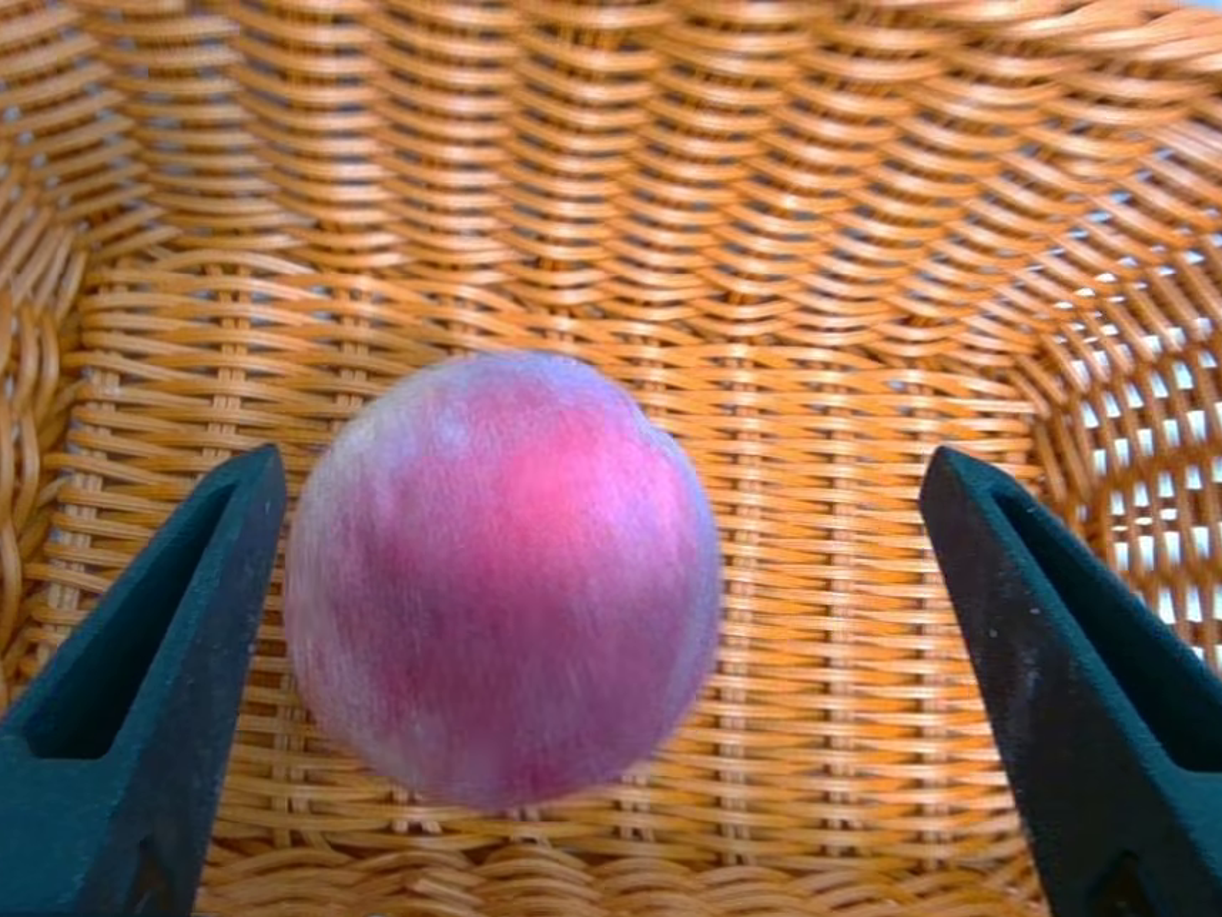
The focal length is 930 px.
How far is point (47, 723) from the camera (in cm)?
8.2
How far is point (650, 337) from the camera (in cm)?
21.2
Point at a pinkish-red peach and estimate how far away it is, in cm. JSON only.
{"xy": [502, 578], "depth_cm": 12.4}
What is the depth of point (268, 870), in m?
0.178
